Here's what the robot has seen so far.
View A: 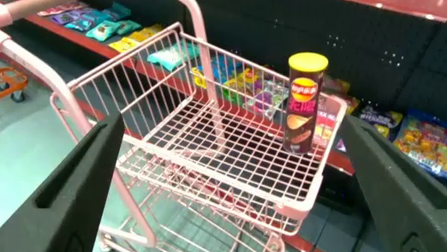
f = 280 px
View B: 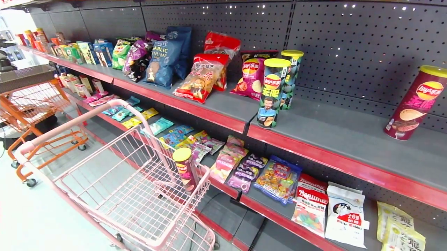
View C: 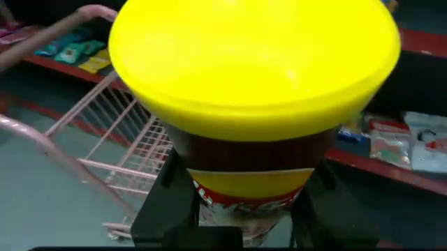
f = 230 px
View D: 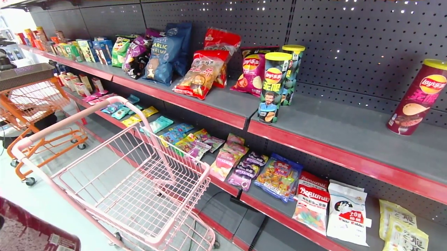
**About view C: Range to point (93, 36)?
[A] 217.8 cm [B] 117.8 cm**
B

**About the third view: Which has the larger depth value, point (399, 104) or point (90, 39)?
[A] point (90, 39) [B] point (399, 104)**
A

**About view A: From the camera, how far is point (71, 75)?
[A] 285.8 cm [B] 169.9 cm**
B

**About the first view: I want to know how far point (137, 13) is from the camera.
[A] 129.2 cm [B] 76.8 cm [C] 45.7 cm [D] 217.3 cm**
A

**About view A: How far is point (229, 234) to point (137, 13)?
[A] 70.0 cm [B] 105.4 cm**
B

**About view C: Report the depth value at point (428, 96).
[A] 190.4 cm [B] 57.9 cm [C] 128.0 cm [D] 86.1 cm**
D

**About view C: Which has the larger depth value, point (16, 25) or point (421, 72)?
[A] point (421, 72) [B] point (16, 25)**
B

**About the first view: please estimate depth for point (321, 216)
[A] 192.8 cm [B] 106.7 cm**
B

